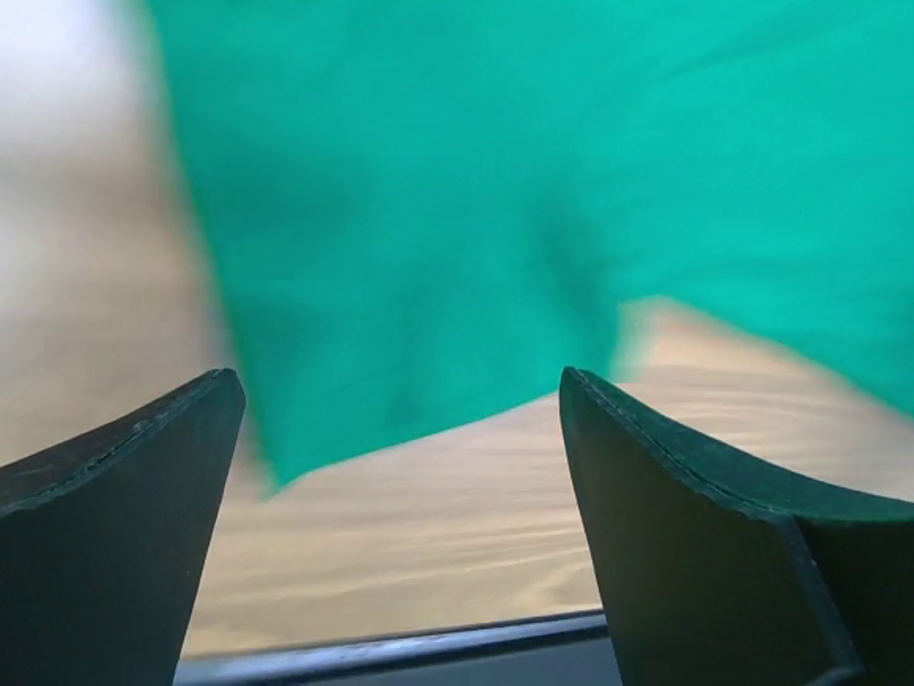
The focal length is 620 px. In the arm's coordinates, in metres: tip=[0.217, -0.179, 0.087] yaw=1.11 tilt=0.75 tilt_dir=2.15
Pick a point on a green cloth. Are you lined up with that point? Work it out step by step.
Green cloth: pixel (462, 141)
Spot straight below the gripper: (317, 314)
Error right in the picture ~ 0.053 m
Error up in the picture ~ 0.058 m
Picture right, in the arm's axes = (cos(yaw), sin(yaw)) = (cos(1.11), sin(1.11)) = (0.445, 0.896)
Picture up, in the arm's axes = (-sin(yaw), cos(yaw)) = (-0.896, 0.445)
Move = error right * picture right + error up * picture up = 0.053 * (0.445, 0.896) + 0.058 * (-0.896, 0.445) = (-0.028, 0.073) m
New position = tip + move = (0.217, -0.179) + (-0.028, 0.073) = (0.189, -0.106) m
Distance to move = sqrt((-0.028)**2 + 0.073**2) = 0.078 m
Lined up (within 0.02 m)? 0.078 >= 0.02, so no
